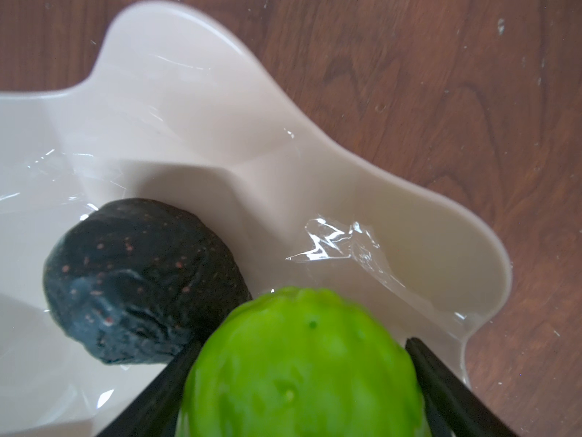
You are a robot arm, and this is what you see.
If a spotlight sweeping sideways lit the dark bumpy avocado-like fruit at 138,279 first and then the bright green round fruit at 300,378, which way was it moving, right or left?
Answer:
Right.
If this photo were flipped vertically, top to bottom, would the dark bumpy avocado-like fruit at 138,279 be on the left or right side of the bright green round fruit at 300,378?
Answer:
Left.
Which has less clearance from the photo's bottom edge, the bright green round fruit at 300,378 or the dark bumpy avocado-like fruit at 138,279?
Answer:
The bright green round fruit.
